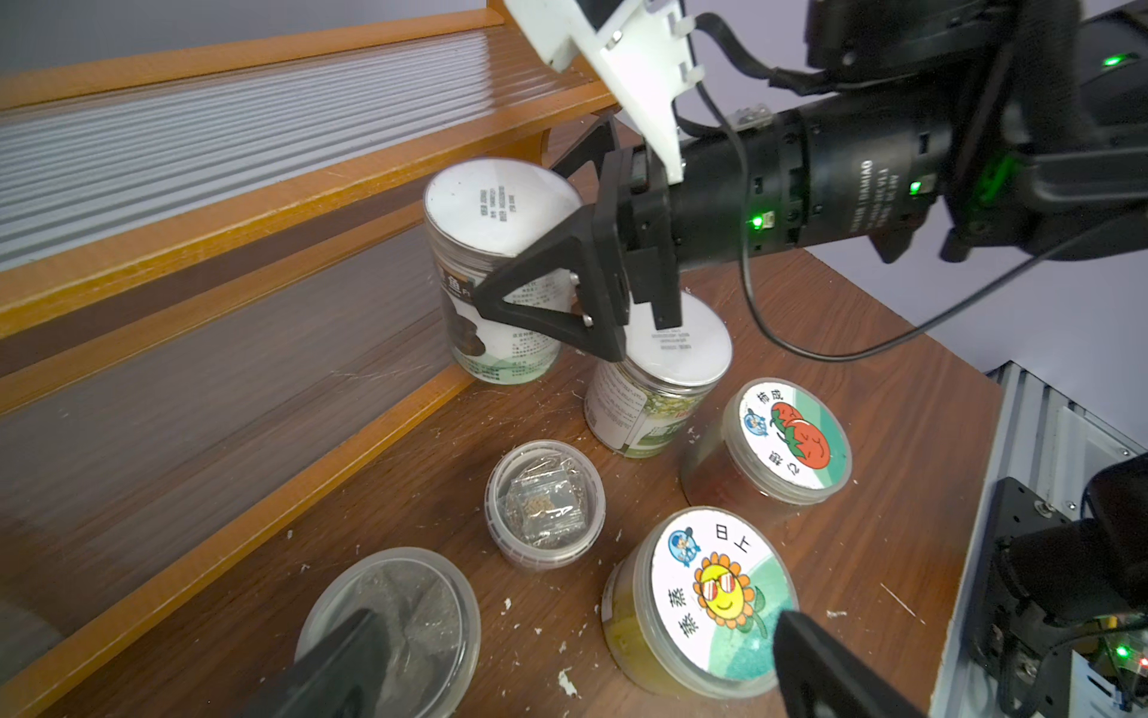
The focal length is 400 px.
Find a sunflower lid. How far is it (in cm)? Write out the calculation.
Pixel: (719, 577)
Endpoints: (694, 665), (744, 521)
Span in the image = √((744 − 694)² + (665 − 521)²) = 152 px
Real span ≈ 7.3 cm
Depth = focal length × real span / span in the image = 400 × 7.3 / 152 = 19.2 cm
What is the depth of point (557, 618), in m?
0.259
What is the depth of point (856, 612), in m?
0.300
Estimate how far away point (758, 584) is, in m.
0.208
